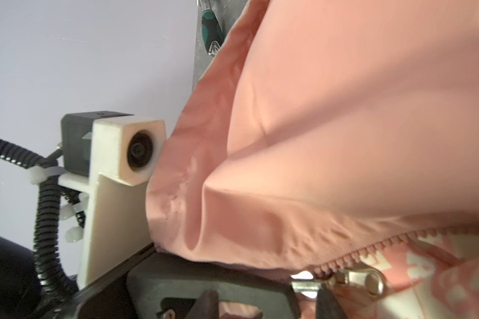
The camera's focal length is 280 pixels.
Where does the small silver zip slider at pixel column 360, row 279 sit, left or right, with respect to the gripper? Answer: right
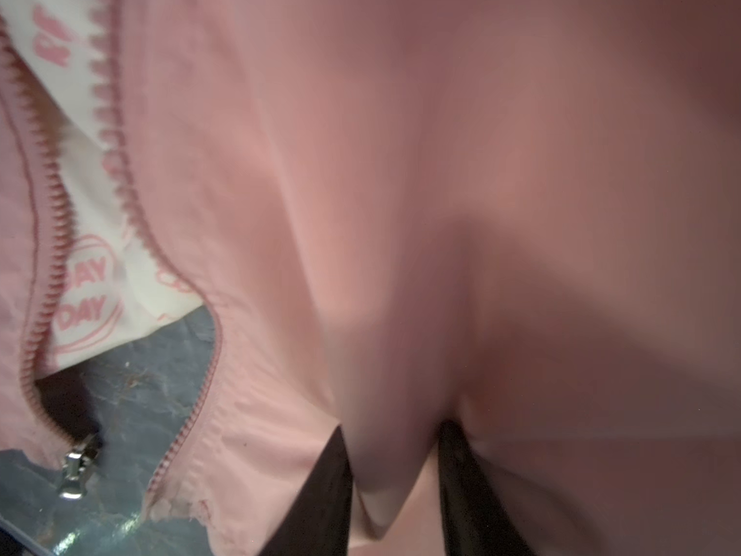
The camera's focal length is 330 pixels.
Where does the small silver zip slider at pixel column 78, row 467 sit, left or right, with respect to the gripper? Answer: left
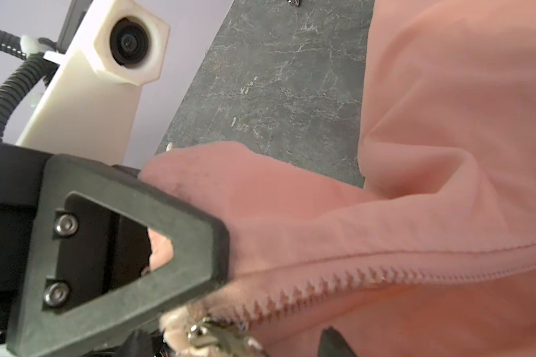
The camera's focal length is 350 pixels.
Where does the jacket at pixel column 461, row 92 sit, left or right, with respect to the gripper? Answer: right
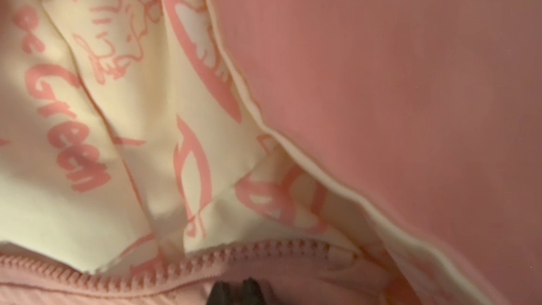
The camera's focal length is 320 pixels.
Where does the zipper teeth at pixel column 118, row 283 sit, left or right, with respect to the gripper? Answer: left
